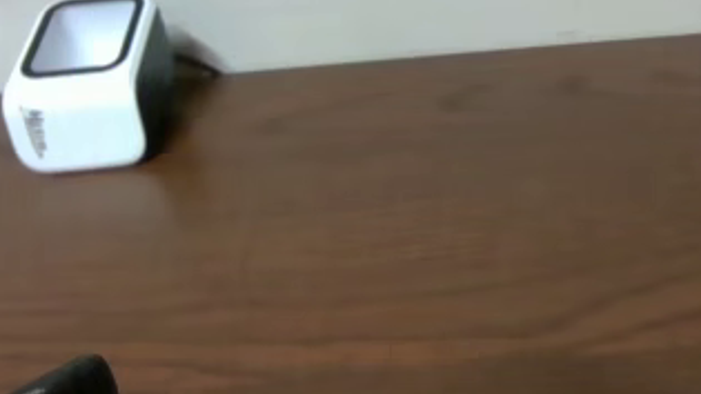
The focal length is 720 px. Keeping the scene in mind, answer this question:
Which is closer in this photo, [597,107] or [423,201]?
[423,201]

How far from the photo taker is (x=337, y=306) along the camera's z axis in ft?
1.17

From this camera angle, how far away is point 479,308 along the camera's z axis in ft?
1.10

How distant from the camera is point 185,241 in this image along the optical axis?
42.8 centimetres

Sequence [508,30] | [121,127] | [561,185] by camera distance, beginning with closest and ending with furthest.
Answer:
[561,185] < [121,127] < [508,30]

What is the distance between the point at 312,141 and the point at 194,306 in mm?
161

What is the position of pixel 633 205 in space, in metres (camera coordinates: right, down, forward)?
(0.155, 0.005, 0.378)

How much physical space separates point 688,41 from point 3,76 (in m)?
0.57

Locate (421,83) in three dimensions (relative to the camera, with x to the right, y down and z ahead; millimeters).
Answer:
(55, -87, 548)

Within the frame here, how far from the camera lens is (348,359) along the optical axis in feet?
1.07

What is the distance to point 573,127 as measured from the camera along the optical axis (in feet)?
1.50

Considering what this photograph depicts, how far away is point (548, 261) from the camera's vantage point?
35.3cm

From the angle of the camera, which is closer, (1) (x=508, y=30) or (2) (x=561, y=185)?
(2) (x=561, y=185)

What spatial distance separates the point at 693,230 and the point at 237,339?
0.761 ft

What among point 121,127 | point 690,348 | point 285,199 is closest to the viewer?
point 690,348

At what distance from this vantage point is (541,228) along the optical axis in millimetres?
376

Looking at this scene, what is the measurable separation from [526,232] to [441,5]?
0.846 ft

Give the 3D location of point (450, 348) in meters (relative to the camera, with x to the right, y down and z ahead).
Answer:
(0.045, 0.066, 0.319)

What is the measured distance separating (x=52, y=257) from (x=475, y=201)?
0.24m

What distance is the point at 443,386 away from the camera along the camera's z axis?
30.3 cm

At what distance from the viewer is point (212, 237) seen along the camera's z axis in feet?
1.40

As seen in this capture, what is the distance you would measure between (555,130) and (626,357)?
19.9cm

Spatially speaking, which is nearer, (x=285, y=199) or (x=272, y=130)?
(x=285, y=199)
